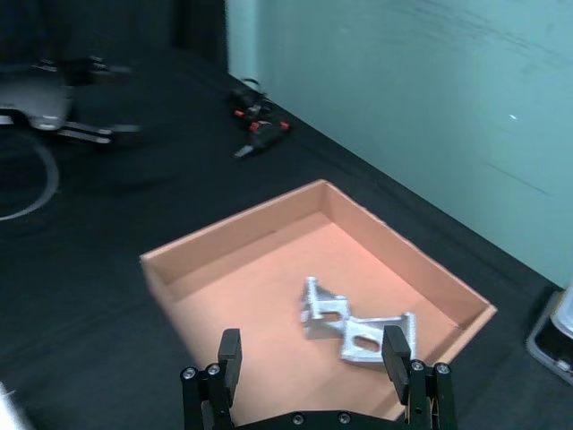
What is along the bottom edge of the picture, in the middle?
A black two-fingered gripper
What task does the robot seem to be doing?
Picking metal parts from a bin
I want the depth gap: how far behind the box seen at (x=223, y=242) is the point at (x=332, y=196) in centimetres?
5
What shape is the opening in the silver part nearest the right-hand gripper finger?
It is an elongated oval slot.
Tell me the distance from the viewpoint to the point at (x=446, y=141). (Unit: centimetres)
67
